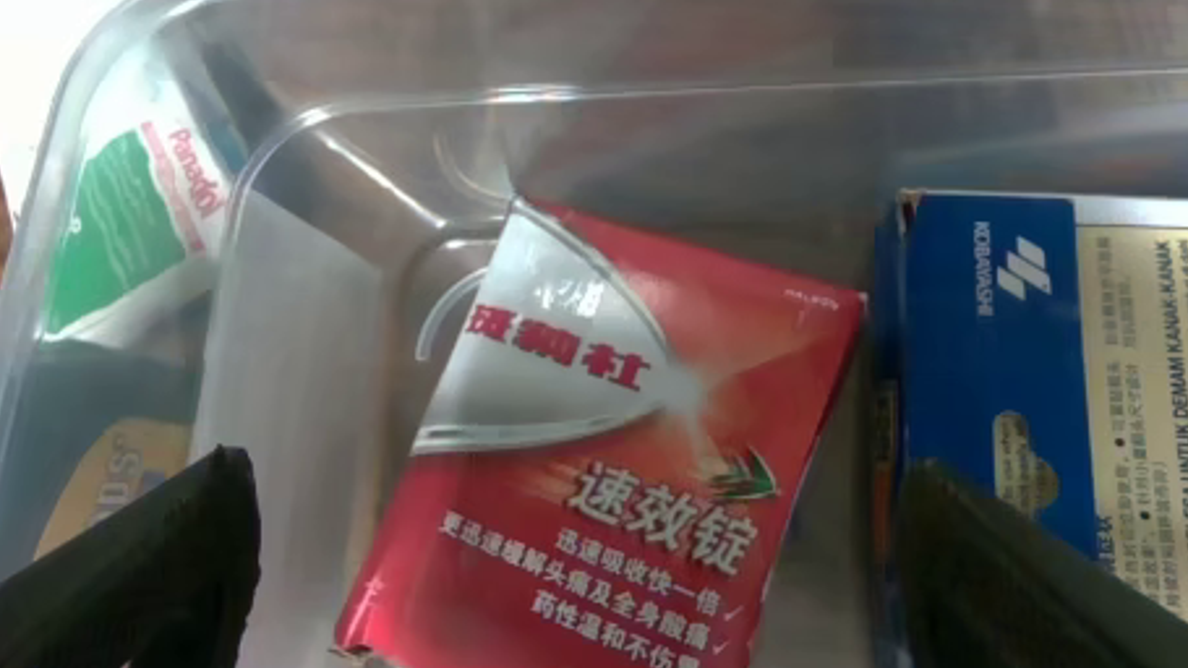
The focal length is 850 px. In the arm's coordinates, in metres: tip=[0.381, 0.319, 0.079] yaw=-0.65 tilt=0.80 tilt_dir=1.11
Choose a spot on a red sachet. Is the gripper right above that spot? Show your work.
Red sachet: pixel (607, 452)
Where the gripper would land: (625, 525)
Gap right in the picture ~ -0.003 m
Gap up in the picture ~ 0.012 m
Picture right, in the arm's axes = (cos(yaw), sin(yaw)) = (cos(-0.65), sin(-0.65)) = (0.796, -0.605)
Picture up, in the arm's axes = (-sin(yaw), cos(yaw)) = (0.605, 0.796)
Move = gap right * picture right + gap up * picture up = -0.003 * (0.796, -0.605) + 0.012 * (0.605, 0.796) = (0.005, 0.011) m
Goal = tip + move = (0.381, 0.319) + (0.005, 0.011) = (0.386, 0.330) m
Length of the move = sqrt(0.005**2 + 0.011**2) = 0.012 m
Lined up (within 0.02 m)? 0.012 < 0.02, so yes
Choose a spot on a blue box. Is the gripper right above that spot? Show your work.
Blue box: pixel (1134, 400)
Where the gripper would land: (625, 525)
Gap right in the picture ~ 0.083 m
Gap up in the picture ~ 0.019 m
Picture right, in the arm's axes = (cos(yaw), sin(yaw)) = (cos(-0.65), sin(-0.65)) = (0.796, -0.605)
Picture up, in the arm's axes = (-sin(yaw), cos(yaw)) = (0.605, 0.796)
Move = gap right * picture right + gap up * picture up = 0.083 * (0.796, -0.605) + 0.019 * (0.605, 0.796) = (0.078, -0.035) m
Goal = tip + move = (0.381, 0.319) + (0.078, -0.035) = (0.459, 0.284) m
Length of the move = sqrt(0.078**2 + (-0.035)**2) = 0.085 m
Lined up (within 0.02 m)? 0.085 >= 0.02, so no
